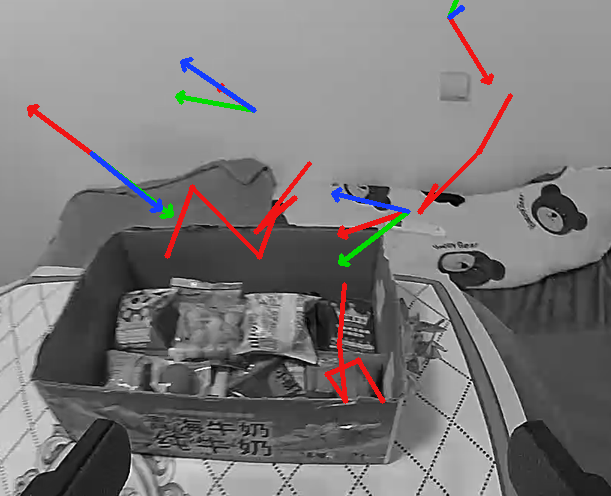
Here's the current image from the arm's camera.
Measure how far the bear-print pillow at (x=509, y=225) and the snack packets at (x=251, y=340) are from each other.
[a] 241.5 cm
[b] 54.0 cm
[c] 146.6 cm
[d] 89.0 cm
[d] 89.0 cm
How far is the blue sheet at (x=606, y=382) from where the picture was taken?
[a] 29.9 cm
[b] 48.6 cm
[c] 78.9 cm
[c] 78.9 cm
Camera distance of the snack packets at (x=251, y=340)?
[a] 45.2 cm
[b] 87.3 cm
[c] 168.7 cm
[a] 45.2 cm
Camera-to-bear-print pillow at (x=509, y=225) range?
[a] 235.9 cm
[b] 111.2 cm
[b] 111.2 cm
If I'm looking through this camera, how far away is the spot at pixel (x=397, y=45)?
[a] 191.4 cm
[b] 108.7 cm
[b] 108.7 cm
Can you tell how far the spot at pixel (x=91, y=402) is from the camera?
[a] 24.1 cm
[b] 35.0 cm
[b] 35.0 cm
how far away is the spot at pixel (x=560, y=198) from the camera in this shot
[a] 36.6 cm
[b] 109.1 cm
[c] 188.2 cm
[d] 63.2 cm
[b] 109.1 cm
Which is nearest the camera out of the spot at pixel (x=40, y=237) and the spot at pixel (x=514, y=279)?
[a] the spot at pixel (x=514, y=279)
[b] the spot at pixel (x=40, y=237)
[a] the spot at pixel (x=514, y=279)
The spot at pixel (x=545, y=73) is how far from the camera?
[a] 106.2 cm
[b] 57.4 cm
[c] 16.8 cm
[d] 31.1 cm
[a] 106.2 cm
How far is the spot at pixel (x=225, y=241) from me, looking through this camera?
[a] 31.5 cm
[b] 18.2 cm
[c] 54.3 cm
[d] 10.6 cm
[c] 54.3 cm
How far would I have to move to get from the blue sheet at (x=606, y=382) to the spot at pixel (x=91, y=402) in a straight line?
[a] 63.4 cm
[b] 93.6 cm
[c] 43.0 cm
[b] 93.6 cm
